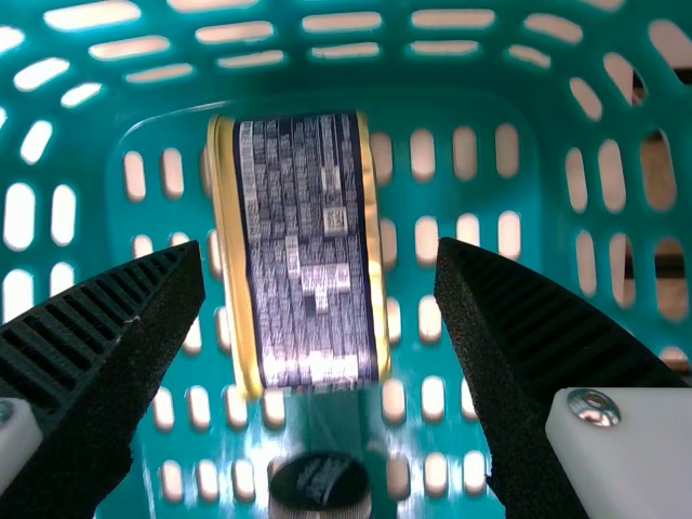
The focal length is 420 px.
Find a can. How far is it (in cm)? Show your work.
Pixel: (304, 254)
Edges: (285, 117), (317, 387)
Apparent span = √((317 - 285)² + (387 - 117)²) = 272 px
True span ≈ 8.8 cm
Depth = focal length × true span / apparent span = 420 × 8.8 / 272 = 13.6 cm
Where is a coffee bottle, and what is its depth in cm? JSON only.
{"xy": [321, 480], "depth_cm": 15.7}
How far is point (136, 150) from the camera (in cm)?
18.7
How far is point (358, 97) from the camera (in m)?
0.177
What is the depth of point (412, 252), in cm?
18.5
